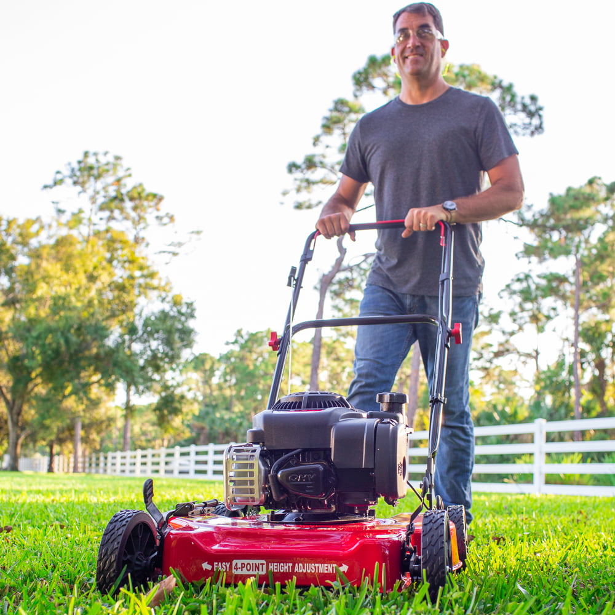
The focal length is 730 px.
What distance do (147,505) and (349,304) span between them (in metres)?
21.2

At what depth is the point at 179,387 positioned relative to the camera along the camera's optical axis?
26750 millimetres

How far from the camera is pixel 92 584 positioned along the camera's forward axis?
2.12m

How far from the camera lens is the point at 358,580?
72.7 inches

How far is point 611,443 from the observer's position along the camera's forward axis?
8406 millimetres

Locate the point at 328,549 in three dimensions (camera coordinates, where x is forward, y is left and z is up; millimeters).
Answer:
(1863, -53, -619)

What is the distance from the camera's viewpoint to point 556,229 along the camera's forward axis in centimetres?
2091

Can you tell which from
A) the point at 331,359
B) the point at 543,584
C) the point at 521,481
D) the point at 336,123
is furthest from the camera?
the point at 331,359

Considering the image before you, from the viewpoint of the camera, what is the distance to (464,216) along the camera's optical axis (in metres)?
2.91

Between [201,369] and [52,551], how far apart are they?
37230 millimetres

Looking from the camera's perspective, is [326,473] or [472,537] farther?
[472,537]

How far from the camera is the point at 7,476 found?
572 inches

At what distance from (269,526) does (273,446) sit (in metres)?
0.23

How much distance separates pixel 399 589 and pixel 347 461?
36 centimetres

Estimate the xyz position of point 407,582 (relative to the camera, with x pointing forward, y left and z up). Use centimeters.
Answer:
(204, -28, -77)

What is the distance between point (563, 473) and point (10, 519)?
24.2 ft

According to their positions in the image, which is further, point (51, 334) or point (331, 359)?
point (331, 359)

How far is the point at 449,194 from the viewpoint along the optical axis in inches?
124

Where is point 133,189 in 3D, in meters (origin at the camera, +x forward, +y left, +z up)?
(27.69, 6.63, 4.48)

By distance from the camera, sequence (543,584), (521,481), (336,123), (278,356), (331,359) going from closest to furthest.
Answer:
1. (543,584)
2. (278,356)
3. (521,481)
4. (336,123)
5. (331,359)

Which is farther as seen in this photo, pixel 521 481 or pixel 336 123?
pixel 336 123

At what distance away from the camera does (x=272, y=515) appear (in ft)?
7.61

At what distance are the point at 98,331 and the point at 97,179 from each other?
7.41 metres
